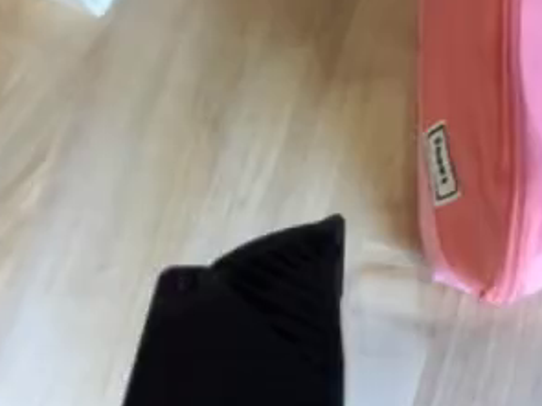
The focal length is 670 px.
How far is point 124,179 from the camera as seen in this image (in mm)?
387

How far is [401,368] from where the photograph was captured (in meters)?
0.331

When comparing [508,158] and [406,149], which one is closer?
[508,158]

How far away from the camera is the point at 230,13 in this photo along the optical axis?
15.61 inches

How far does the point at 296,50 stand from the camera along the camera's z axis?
38.2 cm

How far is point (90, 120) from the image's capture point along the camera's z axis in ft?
1.311

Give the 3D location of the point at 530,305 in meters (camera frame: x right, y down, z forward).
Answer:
(0.130, 0.052, 0.323)

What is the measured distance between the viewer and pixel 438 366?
1.074 feet

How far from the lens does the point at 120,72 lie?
40.3 centimetres

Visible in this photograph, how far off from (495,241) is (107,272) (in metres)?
0.211

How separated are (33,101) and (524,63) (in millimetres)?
282

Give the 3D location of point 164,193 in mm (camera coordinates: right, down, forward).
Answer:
(-58, -5, 380)

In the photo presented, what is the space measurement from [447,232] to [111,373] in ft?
0.634

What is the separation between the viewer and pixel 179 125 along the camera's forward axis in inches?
15.23

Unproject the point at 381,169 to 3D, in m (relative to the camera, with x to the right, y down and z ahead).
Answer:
(0.059, -0.018, 0.355)

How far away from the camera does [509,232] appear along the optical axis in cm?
26.4

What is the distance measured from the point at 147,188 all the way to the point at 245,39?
10.2 centimetres

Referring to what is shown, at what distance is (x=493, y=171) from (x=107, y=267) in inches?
8.50

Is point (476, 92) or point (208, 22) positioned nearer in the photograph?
point (476, 92)

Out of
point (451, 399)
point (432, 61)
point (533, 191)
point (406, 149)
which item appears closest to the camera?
point (533, 191)

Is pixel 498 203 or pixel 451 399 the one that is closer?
pixel 498 203

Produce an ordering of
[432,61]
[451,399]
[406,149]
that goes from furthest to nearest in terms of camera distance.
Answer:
[406,149] > [451,399] > [432,61]

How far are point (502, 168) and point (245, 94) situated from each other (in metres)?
0.168
